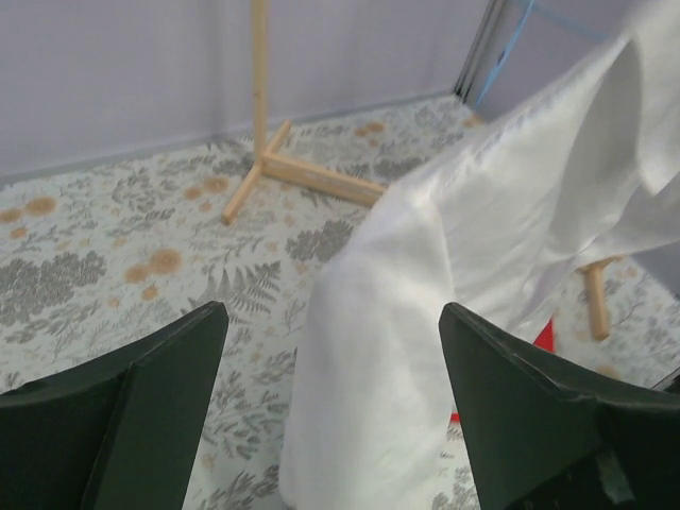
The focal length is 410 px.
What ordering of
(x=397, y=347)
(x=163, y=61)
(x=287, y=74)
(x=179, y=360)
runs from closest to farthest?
(x=179, y=360)
(x=397, y=347)
(x=163, y=61)
(x=287, y=74)

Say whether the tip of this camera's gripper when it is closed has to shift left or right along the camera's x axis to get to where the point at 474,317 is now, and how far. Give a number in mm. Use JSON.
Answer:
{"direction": "right", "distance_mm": 44}

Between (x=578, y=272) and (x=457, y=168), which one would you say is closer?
(x=457, y=168)

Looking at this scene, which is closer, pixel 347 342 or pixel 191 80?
pixel 347 342

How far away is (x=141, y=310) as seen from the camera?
1.781ft

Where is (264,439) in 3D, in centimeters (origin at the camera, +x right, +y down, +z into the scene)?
(-9.0, 20.4, 46.9)

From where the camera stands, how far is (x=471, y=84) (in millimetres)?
1013

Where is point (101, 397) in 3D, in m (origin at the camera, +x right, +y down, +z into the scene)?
(-0.043, 0.024, 0.073)

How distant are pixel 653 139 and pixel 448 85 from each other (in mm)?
890

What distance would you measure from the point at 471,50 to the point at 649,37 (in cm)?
88.4

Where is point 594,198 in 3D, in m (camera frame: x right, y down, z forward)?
(0.157, -0.039, 0.256)

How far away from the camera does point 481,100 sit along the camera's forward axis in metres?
1.007

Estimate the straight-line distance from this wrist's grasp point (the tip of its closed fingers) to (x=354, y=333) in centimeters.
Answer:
5.0

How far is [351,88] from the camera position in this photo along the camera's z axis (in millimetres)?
875

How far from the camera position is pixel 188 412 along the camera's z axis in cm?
11.4

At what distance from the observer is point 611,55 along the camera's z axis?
0.188 metres

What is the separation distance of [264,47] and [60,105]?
0.332 meters

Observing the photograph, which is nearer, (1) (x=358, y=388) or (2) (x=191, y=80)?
(1) (x=358, y=388)

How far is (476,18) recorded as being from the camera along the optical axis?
90.1 centimetres

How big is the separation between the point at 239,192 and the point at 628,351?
64.7 centimetres

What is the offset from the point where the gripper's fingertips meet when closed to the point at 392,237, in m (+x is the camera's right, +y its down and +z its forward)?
(0.025, -0.029, 0.031)

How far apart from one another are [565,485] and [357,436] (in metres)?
0.155

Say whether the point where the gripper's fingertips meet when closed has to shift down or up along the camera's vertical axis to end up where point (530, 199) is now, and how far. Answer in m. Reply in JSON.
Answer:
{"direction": "up", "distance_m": 0.049}

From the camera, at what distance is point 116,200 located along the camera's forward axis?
0.648m

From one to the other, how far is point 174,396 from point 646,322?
0.763 m

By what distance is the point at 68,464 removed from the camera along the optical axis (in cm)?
6.4

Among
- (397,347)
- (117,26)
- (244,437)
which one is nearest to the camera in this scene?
(397,347)
